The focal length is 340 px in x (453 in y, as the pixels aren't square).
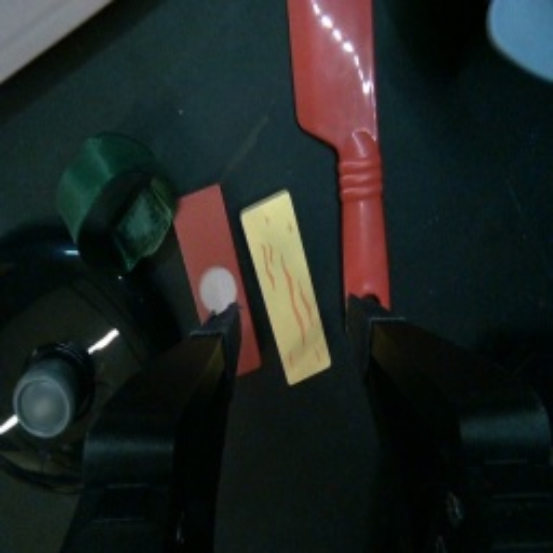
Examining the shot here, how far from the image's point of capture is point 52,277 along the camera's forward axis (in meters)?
0.168

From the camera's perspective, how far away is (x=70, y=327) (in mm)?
170

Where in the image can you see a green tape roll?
(122, 195)

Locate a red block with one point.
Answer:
(217, 281)

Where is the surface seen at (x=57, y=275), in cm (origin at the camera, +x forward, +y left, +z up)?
(16.8, 11.0, 0.0)

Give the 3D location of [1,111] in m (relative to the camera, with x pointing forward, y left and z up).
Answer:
(0.176, 0.145, 0.064)

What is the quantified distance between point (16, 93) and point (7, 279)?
0.241 feet

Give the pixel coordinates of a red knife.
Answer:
[346, 109]

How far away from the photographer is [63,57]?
175mm

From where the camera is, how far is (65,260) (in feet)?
0.550

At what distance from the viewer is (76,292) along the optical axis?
16.9 centimetres

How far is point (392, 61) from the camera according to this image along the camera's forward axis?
197mm

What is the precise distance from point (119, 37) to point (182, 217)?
7.9 cm

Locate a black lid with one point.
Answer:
[57,368]

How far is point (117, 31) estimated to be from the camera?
6.93 inches

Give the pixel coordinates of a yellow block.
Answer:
(288, 320)

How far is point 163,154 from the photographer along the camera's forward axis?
18.6 centimetres
